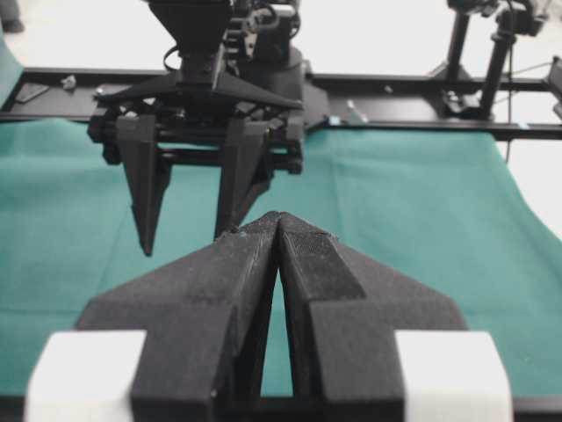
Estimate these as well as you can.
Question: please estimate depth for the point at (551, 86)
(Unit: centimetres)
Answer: 79 cm.

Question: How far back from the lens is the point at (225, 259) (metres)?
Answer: 0.08 m.

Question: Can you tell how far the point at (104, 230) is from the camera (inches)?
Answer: 21 in.

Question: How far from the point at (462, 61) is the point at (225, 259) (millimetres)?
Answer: 851 mm.

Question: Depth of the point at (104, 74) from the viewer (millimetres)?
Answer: 789 mm.

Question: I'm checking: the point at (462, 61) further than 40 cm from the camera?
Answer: Yep.

